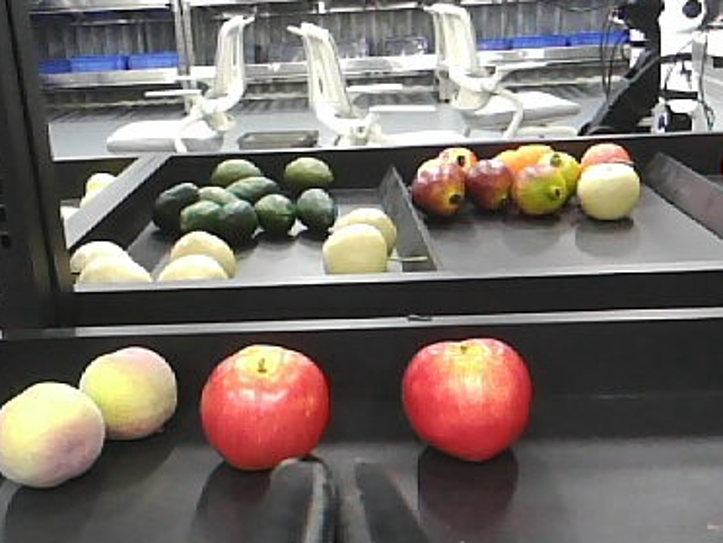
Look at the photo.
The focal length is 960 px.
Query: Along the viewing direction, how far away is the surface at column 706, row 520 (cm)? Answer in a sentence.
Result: It's about 64.5 centimeters away.
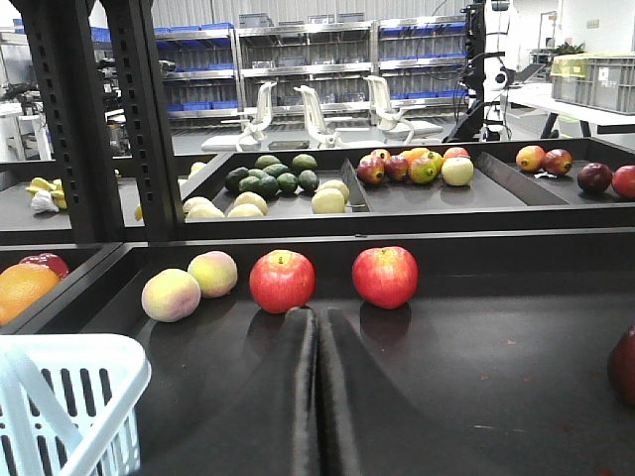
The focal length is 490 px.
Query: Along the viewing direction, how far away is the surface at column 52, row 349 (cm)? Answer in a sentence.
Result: It's about 40.5 centimeters away.
